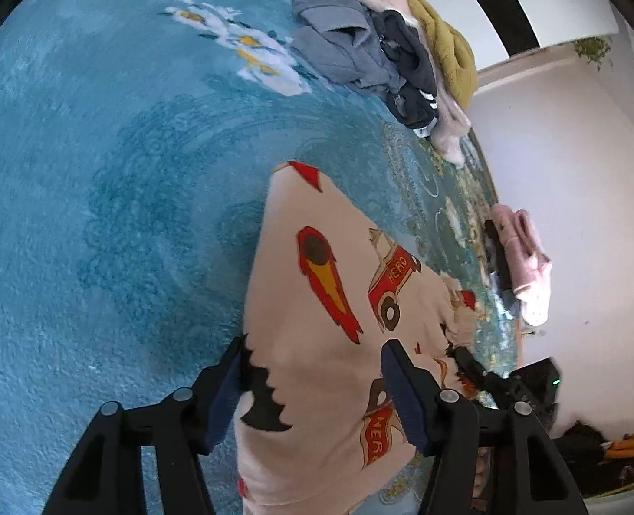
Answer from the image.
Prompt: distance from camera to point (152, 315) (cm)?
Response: Estimated at 9.6 centimetres.

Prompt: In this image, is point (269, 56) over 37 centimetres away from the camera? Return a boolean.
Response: false

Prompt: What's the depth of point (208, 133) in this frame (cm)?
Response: Its depth is about 14.0 centimetres.

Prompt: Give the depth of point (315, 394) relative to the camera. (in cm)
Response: I'd estimate 10.7 centimetres.

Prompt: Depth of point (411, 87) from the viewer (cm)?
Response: Close to 30.4 centimetres.

